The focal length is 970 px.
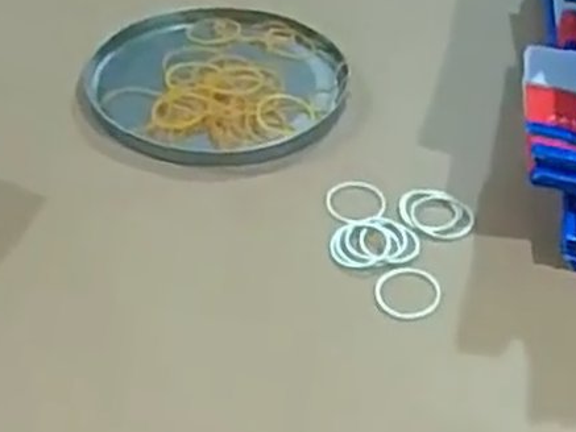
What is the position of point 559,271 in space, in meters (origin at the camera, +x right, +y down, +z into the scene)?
(0.151, 0.032, 0.528)

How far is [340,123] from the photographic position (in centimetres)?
62.5

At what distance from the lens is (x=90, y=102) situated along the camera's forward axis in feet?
2.072

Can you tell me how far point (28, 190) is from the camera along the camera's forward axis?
1.866 feet

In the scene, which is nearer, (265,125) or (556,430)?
(556,430)

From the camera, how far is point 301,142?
60.9cm

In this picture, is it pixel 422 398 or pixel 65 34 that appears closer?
pixel 422 398

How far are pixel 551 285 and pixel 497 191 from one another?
8.2 cm

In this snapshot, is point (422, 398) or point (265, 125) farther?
point (265, 125)

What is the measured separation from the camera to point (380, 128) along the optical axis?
621 millimetres

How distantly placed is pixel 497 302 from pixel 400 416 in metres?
0.085

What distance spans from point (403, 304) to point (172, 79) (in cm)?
24.0

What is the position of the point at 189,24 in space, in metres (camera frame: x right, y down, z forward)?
(-0.071, -0.138, 0.705)

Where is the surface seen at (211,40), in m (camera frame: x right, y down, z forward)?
(-0.053, -0.124, 0.688)

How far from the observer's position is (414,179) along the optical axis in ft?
1.922

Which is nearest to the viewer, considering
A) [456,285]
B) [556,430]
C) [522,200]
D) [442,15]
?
[556,430]

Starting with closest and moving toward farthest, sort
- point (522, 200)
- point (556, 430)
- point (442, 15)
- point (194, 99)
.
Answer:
point (556, 430) < point (522, 200) < point (194, 99) < point (442, 15)

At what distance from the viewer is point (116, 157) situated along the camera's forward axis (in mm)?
578

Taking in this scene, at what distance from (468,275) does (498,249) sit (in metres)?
0.031

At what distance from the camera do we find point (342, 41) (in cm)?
69.2

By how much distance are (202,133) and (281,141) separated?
4.9cm

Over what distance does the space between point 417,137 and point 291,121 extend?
0.265 ft

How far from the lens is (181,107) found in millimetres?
627
